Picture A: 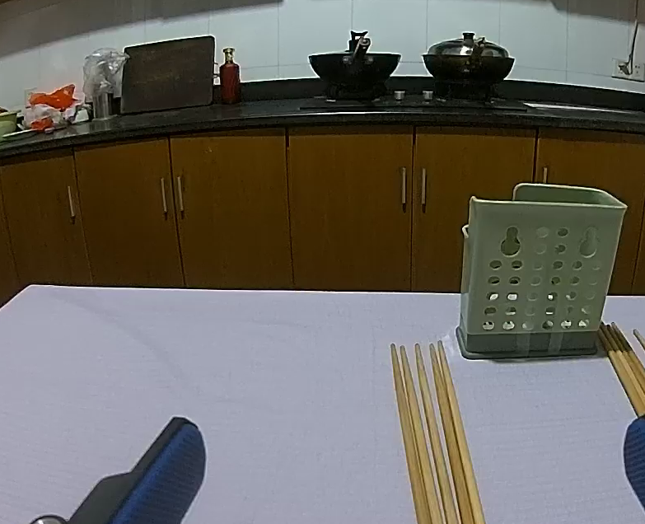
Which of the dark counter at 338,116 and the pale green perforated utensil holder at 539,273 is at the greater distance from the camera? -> dark counter
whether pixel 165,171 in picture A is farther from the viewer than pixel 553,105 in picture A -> No.
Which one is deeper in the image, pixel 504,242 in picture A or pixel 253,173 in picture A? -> pixel 253,173 in picture A
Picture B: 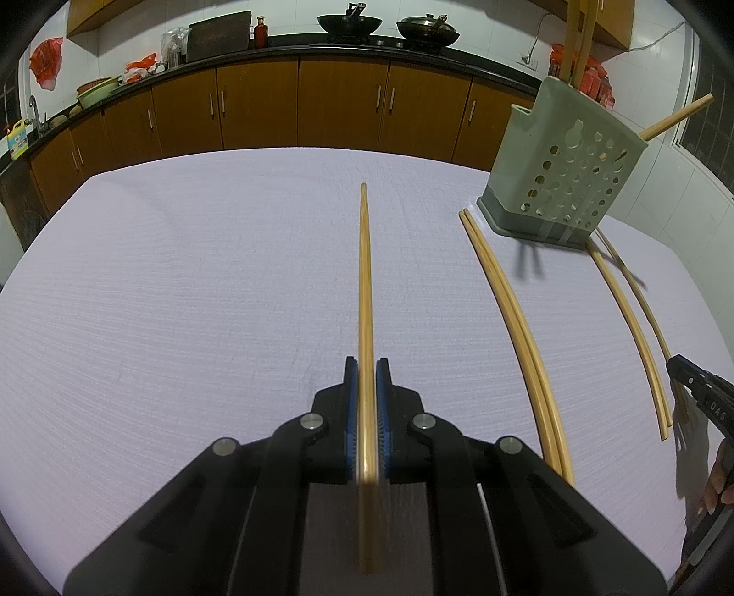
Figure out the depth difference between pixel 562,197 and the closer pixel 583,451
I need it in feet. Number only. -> 0.3
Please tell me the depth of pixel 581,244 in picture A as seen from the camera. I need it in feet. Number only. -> 1.3
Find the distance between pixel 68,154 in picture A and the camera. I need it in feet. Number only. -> 5.3
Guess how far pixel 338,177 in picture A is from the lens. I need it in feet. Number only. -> 5.2
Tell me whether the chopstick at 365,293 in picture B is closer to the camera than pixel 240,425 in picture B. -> No.
